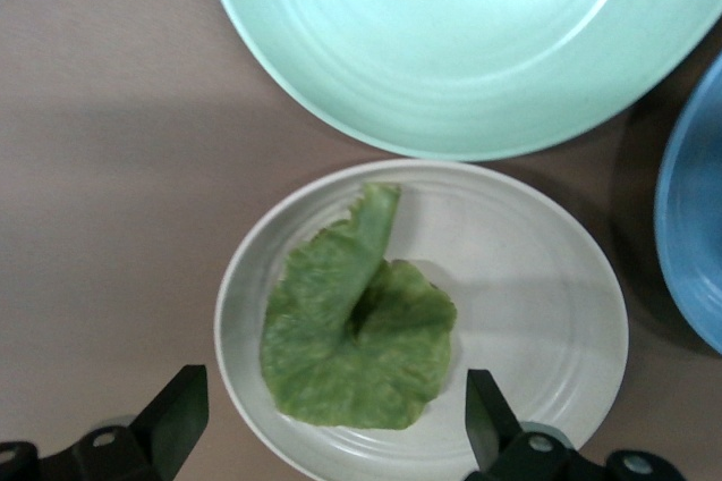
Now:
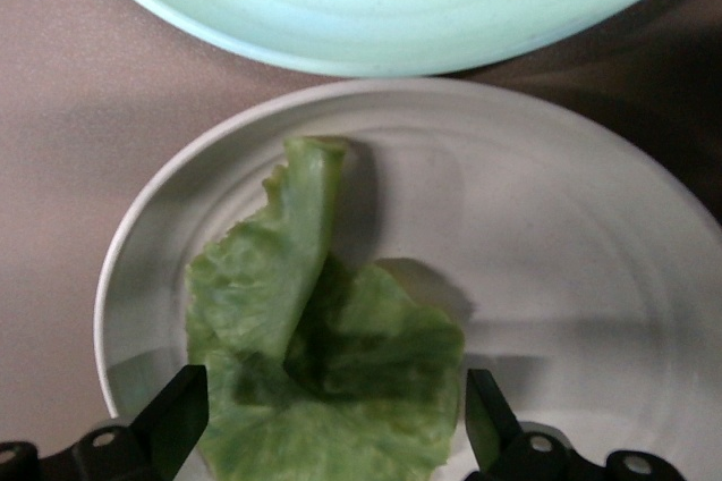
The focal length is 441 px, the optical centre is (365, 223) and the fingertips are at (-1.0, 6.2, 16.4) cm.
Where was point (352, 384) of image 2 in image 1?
[381, 341]
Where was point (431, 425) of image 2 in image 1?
[429, 371]
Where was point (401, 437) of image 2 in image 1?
[408, 378]
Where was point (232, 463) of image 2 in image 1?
[287, 395]
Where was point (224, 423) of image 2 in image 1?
[289, 364]
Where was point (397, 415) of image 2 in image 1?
[407, 363]
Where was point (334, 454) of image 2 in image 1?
[359, 391]
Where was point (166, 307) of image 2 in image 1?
[257, 282]
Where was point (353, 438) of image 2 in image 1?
[375, 378]
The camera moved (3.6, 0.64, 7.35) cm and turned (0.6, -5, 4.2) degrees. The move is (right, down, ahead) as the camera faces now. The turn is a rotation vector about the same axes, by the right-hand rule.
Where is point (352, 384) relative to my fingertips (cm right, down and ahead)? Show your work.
In image 1: (381, 341)
Lens distortion: small
With the camera's turn undone = (381, 341) rotated by (-0.6, 5, -4.2) degrees = (429, 344)
Disparity in x = 429 - 352 = 77 px
Pixels from centre = 429 - 365 = 64 px
Depth = (focal length * move right - pixels from centre * move ahead) / disparity = (441 * 3.6 - 64 * 7.35) / 77 = (1587.6 - 470.4) / 77 = 1117.2 / 77 = 14.5 cm
Right of the camera = (x - centre x) * depth / focal length = (352 - 365) * 14.5 / 441 = -0.4 cm
Down from the camera = (y - centre y) * depth / focal length = (384 - 223) * 14.5 / 441 = 5.3 cm
Offset = (right, down, depth) - fingertips = (-0.4, 5.3, 14.5) - (-1.0, 6.2, 16.4) = (0.6, -0.9, -1.9) cm
Between the fingers? maybe
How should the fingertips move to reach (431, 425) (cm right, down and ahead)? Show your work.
In image 1: (429, 371)
Lens distortion: small
With the camera's turn undone = (429, 371) rotated by (-0.6, 5, -4.2) degrees = (480, 372)
Disparity in y = 372 - 425 = -53 px
Pixels from centre = 372 - 223 = 149 px
Depth = (focal length * move down - pixels from centre * move ahead) / disparity = (441 * 0.64 - 149 * 7.35) / (-53) = (282.24 - 1095.15) / (-53) = -812.91 / (-53) = 15.3 cm
Right of the camera = (x - centre x) * depth / focal length = (431 - 365) * 15.3 / 441 = 2.3 cm
Down from the camera = (y - centre y) * depth / focal length = (425 - 223) * 15.3 / 441 = 7.0 cm
Offset = (right, down, depth) - fingertips = (2.3, 7.0, 15.3) - (-1.0, 6.2, 16.4) = (3.3, 0.8, -1.1) cm
Between the fingers? maybe
